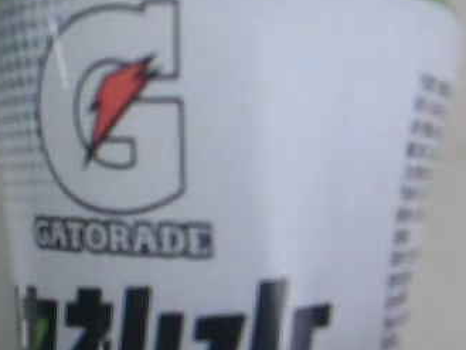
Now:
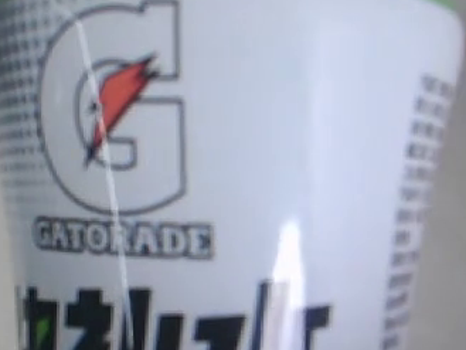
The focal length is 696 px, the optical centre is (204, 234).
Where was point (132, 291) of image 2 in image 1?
moved
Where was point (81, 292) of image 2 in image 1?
moved
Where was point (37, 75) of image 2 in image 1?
moved
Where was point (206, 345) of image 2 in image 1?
moved
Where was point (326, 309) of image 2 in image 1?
moved
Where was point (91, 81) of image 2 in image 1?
moved
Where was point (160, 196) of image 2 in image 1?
moved
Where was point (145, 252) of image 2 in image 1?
moved
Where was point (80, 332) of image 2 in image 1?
moved
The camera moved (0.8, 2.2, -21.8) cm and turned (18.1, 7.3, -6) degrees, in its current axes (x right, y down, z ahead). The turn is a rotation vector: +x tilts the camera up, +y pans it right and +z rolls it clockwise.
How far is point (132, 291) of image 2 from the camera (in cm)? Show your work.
Match in image 1: it moved, so can't triangulate
Estimated depth ≈ 8.3 cm
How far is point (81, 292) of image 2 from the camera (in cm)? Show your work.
Match in image 1: it moved, so can't triangulate
Estimated depth ≈ 8.6 cm
